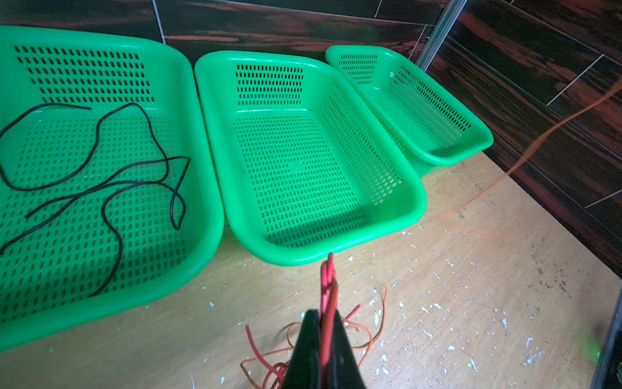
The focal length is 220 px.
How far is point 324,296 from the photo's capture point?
0.307 ft

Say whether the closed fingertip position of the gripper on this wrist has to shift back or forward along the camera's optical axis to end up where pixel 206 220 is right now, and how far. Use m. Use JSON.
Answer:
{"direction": "forward", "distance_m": 0.114}

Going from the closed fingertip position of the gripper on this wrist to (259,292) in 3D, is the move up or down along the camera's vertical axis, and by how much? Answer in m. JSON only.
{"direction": "down", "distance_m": 0.060}

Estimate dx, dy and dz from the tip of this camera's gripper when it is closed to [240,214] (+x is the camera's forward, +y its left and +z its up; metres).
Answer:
(0.123, 0.079, 0.035)

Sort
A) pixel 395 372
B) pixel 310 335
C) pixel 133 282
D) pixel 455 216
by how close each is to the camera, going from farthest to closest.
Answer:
1. pixel 455 216
2. pixel 395 372
3. pixel 133 282
4. pixel 310 335

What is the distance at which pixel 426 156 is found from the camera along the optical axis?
0.366 metres

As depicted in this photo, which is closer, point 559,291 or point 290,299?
point 290,299

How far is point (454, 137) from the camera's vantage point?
53.9cm

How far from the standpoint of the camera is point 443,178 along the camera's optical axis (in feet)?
1.659

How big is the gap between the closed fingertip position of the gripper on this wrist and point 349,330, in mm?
216

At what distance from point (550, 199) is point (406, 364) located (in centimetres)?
61.7

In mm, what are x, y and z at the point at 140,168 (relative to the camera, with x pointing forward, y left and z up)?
(314, 261, 40)

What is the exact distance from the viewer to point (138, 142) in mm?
338

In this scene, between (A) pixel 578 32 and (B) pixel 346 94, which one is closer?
(B) pixel 346 94

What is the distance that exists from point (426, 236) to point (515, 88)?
0.494 meters

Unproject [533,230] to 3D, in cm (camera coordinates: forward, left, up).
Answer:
(49.0, -47.6, -6.9)

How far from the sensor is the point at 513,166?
2.045 ft

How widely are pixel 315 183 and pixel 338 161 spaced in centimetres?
7.7

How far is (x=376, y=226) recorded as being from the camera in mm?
253

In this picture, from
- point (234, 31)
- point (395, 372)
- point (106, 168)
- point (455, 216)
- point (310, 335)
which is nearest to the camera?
point (310, 335)

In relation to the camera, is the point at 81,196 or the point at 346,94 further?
the point at 346,94

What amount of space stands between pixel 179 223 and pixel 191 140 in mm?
103

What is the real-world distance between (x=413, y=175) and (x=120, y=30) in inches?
19.10

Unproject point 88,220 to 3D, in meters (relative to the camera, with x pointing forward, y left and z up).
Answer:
(0.261, 0.279, -0.025)

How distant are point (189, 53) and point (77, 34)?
0.453 ft

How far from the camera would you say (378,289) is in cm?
31.7

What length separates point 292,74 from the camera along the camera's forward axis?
44.0 centimetres
